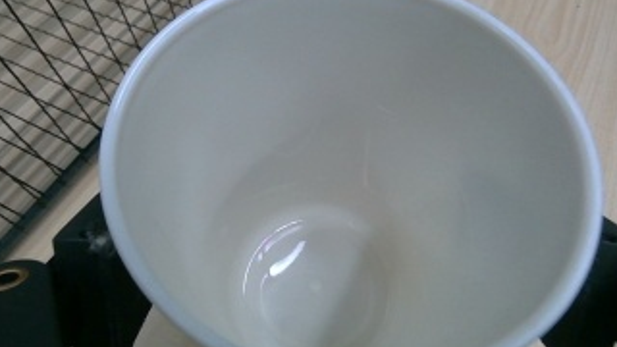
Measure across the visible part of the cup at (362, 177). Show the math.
Actual span ≈ 6.5 cm
Endpoints: (101, 177), (600, 177)
Apparent span = 600 - 101 = 499 px
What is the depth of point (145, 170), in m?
0.063
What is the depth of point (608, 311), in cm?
6.8
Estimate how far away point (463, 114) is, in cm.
7.4
